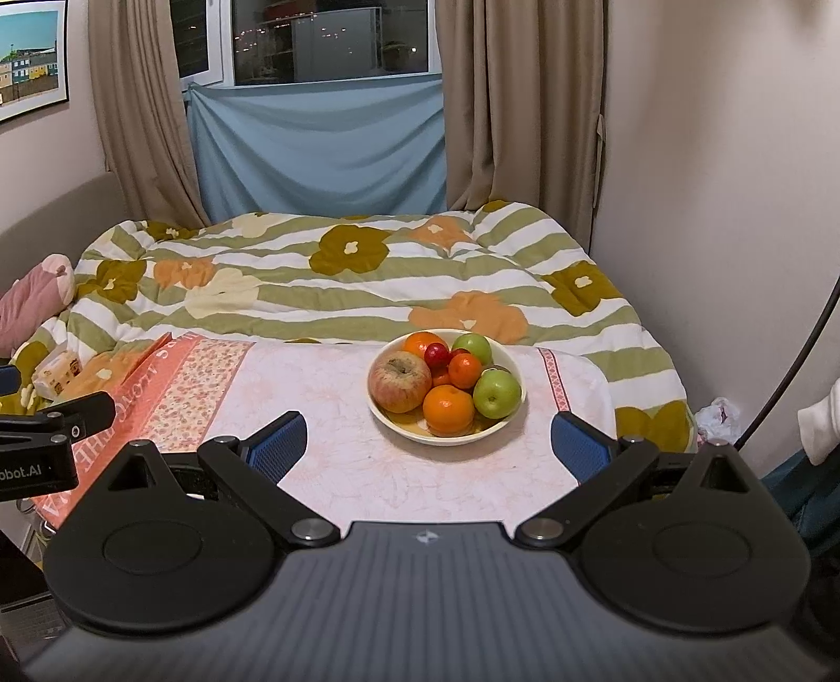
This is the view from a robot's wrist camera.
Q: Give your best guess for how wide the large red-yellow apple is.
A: 6.8 centimeters.
